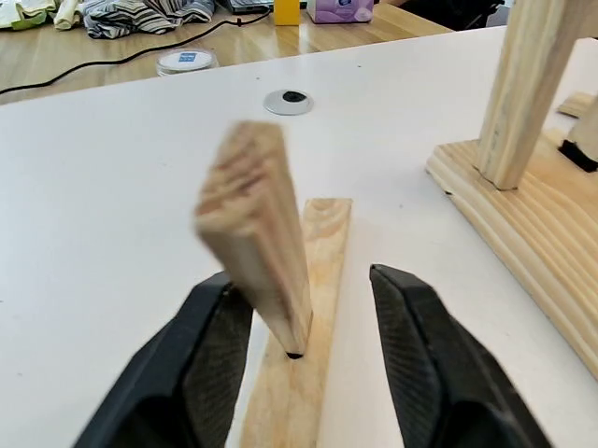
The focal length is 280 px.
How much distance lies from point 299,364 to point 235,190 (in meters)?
0.094

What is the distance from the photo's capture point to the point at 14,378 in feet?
0.493

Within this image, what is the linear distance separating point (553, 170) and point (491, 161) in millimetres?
67

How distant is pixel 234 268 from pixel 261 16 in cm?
73.2

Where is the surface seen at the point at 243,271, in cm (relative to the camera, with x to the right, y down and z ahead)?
(-1.6, 0.6, 6.8)

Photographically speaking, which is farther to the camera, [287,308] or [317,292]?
[317,292]

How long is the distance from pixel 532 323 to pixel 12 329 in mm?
314

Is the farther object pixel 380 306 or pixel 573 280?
pixel 573 280

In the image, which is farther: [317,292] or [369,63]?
[369,63]

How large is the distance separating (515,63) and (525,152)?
2.32 inches

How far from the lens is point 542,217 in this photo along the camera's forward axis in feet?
0.659

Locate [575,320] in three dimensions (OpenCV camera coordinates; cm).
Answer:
(15.1, 4.2, 15.9)

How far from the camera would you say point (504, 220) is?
20.1cm

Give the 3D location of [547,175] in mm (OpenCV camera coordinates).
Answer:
(196, -59, 232)

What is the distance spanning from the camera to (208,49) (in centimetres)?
47.6

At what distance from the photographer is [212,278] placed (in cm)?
7.7

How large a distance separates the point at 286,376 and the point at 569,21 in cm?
24.1

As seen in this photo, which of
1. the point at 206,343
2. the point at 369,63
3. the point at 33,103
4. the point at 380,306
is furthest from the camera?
the point at 369,63

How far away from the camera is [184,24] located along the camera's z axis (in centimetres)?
56.1

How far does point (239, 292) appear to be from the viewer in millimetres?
77

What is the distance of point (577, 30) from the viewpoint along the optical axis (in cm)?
15.5

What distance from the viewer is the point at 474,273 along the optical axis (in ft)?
0.655

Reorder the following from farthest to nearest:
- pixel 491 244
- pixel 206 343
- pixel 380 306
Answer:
1. pixel 491 244
2. pixel 380 306
3. pixel 206 343
